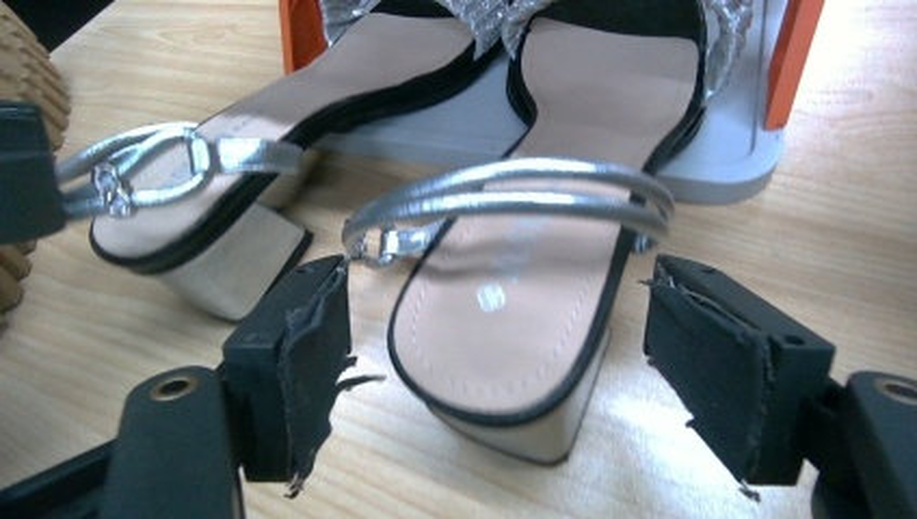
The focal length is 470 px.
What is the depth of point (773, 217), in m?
0.172
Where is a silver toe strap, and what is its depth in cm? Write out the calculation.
Location: (113, 158)
Edges: (168, 123), (187, 196)
Span in pixels = √((187 − 168)² + (196 − 123)²) = 75 px
True span ≈ 2.2 cm
Depth = focal length × true span / span in pixels = 470 × 2.2 / 75 = 13.8 cm
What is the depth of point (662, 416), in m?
0.144
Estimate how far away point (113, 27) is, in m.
0.386
